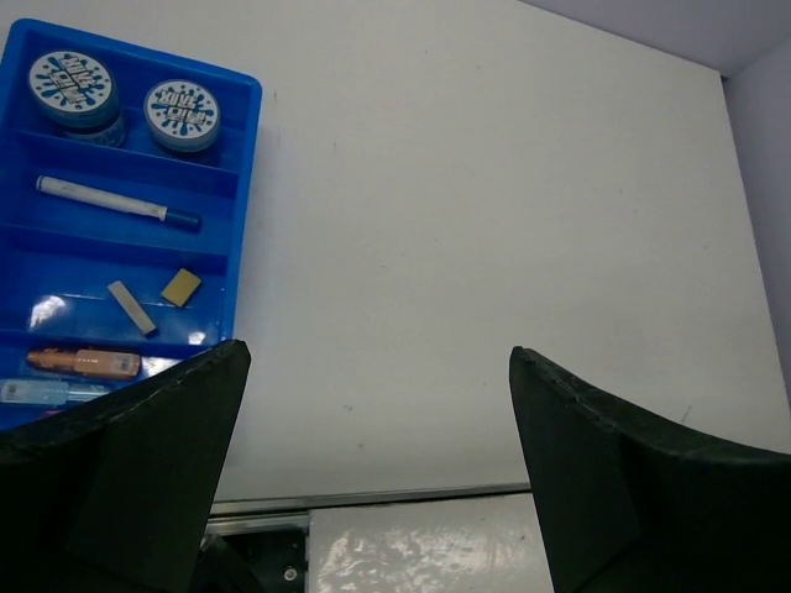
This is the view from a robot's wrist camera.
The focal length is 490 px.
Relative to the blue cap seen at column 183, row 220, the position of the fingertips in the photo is lower.
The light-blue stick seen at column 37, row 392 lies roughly 377 mm from the fingertips.
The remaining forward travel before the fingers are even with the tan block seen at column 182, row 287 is 212 mm.
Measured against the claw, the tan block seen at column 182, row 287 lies left.
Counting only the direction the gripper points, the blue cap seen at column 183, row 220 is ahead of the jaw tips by 271 mm.
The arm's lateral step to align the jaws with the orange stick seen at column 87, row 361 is 257 mm to the left.
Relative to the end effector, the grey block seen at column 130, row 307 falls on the left.
